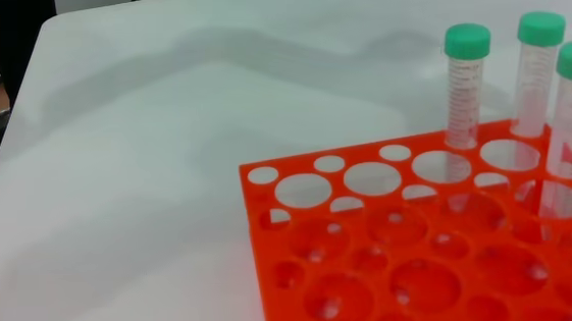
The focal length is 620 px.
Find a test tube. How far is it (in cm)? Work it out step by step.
Position in the image: (541, 32)
Edge pixels: (519, 135), (545, 12)
Size in the image = √((545 - 519)² + (135 - 12)²) = 126 px
Physical size ≈ 6.8 cm
Depth = focal length · physical size / size in the image = 620 · 6.8 / 126 = 33.5 cm
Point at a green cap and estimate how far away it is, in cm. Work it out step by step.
Position in the image: (466, 40)
Edge pixels: (446, 41), (489, 41)
Size in the image = 489 - 446 = 43 px
Physical size ≈ 2.0 cm
Depth = focal length · physical size / size in the image = 620 · 2.0 / 43 = 28.8 cm
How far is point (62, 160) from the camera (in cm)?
48.0
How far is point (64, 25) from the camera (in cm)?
70.7
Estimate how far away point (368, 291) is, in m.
0.270
